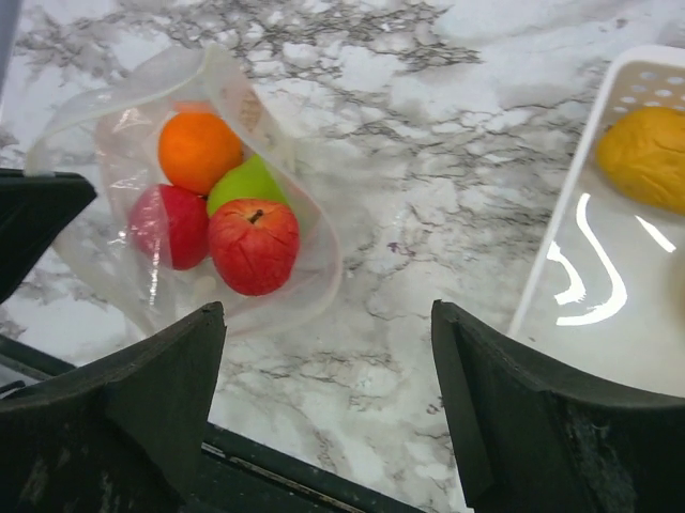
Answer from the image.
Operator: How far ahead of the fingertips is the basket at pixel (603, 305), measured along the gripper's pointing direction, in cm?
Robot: Around 9.3 cm forward.
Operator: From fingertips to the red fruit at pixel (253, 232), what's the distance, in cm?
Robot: Distance is 14.4 cm.
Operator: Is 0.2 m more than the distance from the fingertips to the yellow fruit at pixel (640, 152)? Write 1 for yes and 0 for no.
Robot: 0
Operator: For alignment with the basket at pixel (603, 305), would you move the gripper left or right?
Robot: My answer: right.
